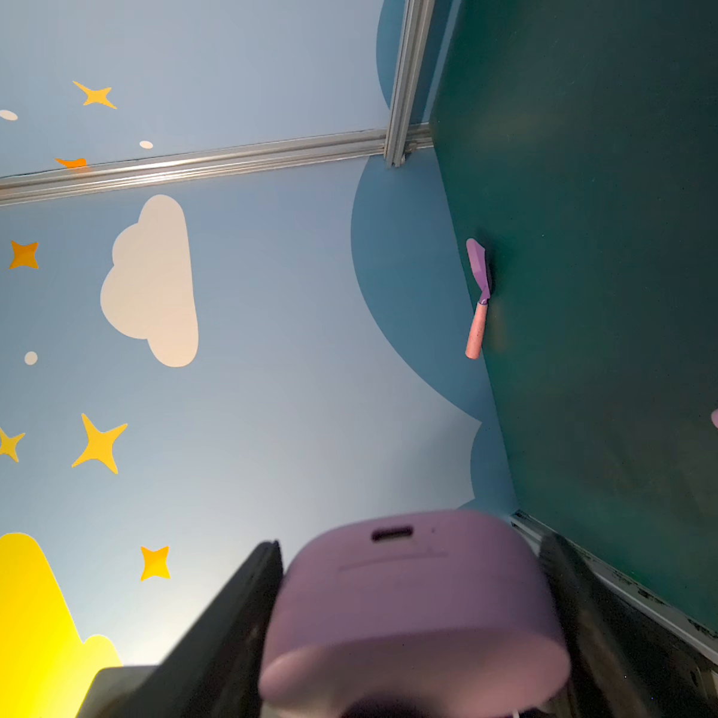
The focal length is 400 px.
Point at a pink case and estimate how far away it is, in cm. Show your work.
Location: (418, 619)
Endpoints: (272, 614), (555, 614)
Size in the image = 555 - 272 = 283 px
Real size ~ 5.0 cm
Distance = focal length * real size / size in the image = 400 * 5.0 / 283 = 7.1 cm
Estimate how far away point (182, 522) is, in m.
0.679
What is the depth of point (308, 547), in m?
0.082
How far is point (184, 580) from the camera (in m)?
0.666
